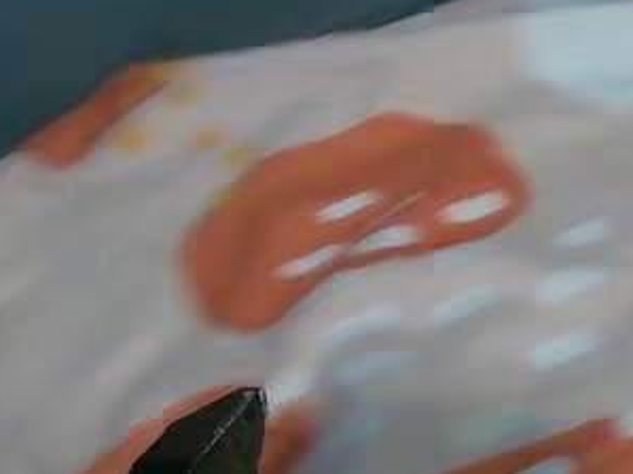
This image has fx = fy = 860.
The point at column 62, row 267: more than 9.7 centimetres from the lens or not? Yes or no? yes
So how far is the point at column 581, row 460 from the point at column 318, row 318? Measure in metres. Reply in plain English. Going straight from the point at column 581, row 460 to the point at column 318, row 318 covers 0.067 metres.
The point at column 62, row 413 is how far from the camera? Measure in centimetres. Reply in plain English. The point at column 62, row 413 appears at a camera distance of 19.3 centimetres.
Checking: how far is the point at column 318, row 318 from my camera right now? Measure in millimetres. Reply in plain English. From the viewpoint of this photo, the point at column 318, row 318 is 187 millimetres away.
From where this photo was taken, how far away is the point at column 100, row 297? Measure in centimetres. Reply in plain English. From the lens, the point at column 100, row 297 is about 21.7 centimetres away.
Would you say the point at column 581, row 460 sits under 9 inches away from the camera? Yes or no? yes
